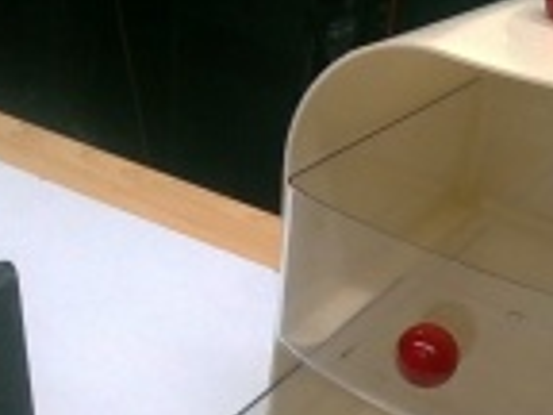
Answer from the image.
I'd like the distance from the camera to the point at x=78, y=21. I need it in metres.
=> 1.705 metres
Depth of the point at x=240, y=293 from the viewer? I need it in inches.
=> 19.6 inches
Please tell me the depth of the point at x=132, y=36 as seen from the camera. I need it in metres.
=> 1.862 metres
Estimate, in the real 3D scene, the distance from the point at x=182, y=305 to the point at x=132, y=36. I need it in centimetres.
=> 146.8 centimetres
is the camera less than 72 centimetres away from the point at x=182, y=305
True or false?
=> true
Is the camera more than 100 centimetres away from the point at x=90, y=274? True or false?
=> false
